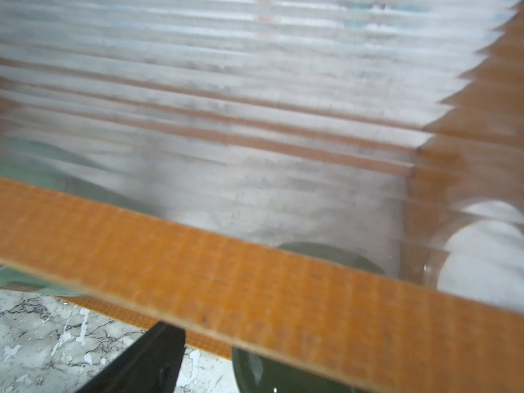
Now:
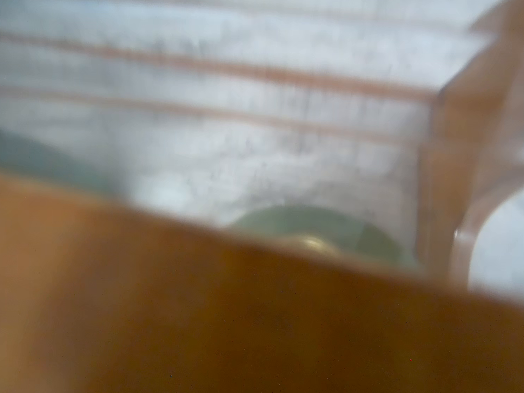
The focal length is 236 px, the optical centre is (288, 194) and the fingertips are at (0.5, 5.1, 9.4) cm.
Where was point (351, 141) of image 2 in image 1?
[346, 195]
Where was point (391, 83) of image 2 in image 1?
[376, 159]
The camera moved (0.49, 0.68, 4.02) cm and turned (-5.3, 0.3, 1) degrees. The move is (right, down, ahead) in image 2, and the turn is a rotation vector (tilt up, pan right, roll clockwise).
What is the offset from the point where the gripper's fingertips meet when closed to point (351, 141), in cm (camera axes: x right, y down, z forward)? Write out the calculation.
Same point in image 1: (346, 195)
Lens distortion: small, but non-square pixels can throw off triangulation
Depth ≈ 18.3 cm
Right of the camera ≈ 4.8 cm
Down from the camera ≈ -3.8 cm
From the fingertips = (right, down, depth) − fingertips = (4.8, -3.8, 18.3) − (0.5, 5.1, 9.4) = (4.3, -8.9, 8.9) cm
Would the fingertips close on that exact spot? no
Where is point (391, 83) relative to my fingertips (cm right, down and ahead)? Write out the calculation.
Same point in image 1: (376, 159)
Lens distortion: small, but non-square pixels can throw off triangulation
Depth ≈ 19.2 cm
Right of the camera ≈ 8.4 cm
Down from the camera ≈ -8.4 cm
From the fingertips = (right, down, depth) − fingertips = (8.4, -8.4, 19.2) − (0.5, 5.1, 9.4) = (7.9, -13.5, 9.8) cm
Would the fingertips close on that exact spot? no
